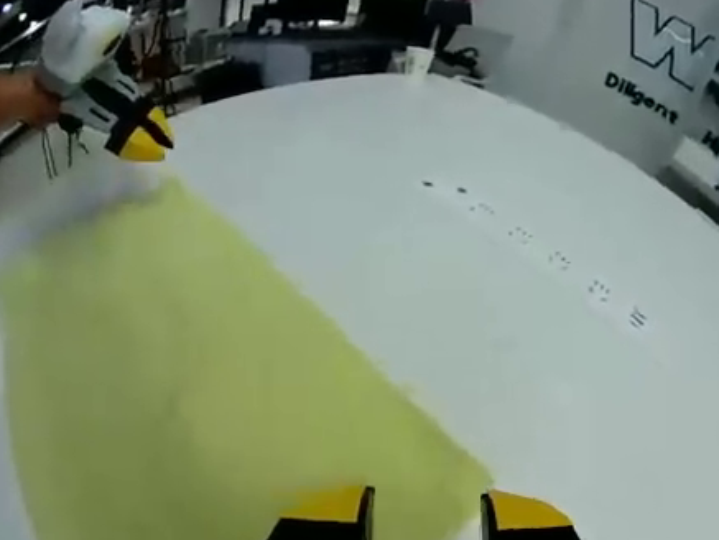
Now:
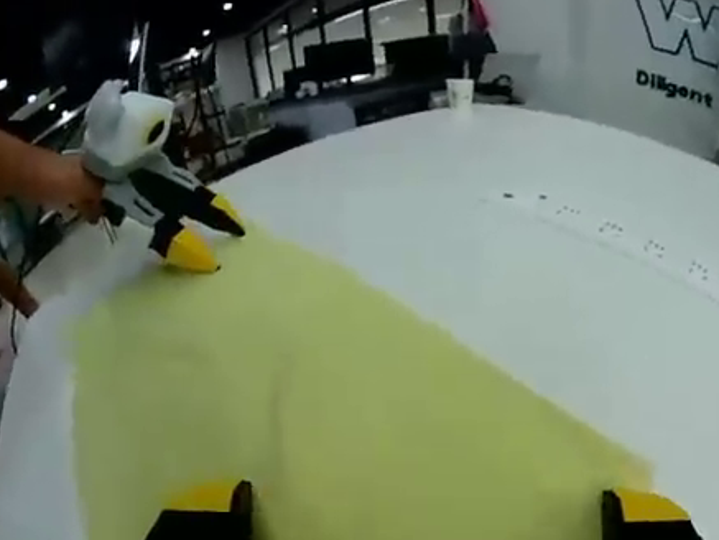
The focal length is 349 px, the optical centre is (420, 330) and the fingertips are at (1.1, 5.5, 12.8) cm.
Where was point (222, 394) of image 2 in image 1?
[136, 364]
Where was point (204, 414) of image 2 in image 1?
[120, 382]
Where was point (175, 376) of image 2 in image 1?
[95, 339]
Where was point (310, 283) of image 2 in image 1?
[224, 255]
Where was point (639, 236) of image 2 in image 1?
[546, 245]
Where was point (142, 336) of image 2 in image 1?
[66, 291]
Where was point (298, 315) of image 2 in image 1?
[209, 288]
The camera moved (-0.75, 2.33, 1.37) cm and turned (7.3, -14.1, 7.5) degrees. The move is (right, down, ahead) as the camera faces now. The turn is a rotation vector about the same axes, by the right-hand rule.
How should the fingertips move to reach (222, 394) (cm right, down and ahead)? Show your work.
Match in image 1: (136, 364)
Lens distortion: too large to triangulate
Depth ≈ 16.3 cm
Right of the camera ≈ -10.6 cm
Down from the camera ≈ 3.4 cm
From the fingertips = (right, down, depth) - fingertips = (-10.6, 3.4, 16.3) - (1.1, 5.5, 12.8) = (-11.7, -2.1, 3.5) cm
If I closed now, would that point be between the fingertips? no
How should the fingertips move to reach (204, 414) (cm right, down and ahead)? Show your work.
Match in image 1: (120, 382)
Lens distortion: too large to triangulate
Depth ≈ 15.4 cm
Right of the camera ≈ -11.3 cm
Down from the camera ≈ 4.4 cm
From the fingertips = (right, down, depth) - fingertips = (-11.3, 4.4, 15.4) - (1.1, 5.5, 12.8) = (-12.4, -1.1, 2.6) cm
If I closed now, would that point be between the fingertips? no
